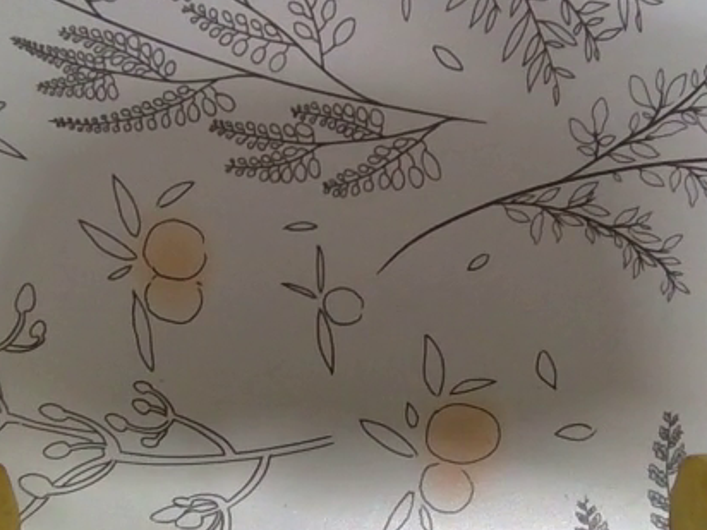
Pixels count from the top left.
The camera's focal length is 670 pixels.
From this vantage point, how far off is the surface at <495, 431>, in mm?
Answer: 117 millimeters
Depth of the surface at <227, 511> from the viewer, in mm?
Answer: 116 millimeters
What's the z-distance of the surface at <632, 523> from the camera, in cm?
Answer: 12.0 centimeters
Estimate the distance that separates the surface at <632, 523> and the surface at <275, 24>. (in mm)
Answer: 106 millimeters
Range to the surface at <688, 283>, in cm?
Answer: 11.5 centimeters
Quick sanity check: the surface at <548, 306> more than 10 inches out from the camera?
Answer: no
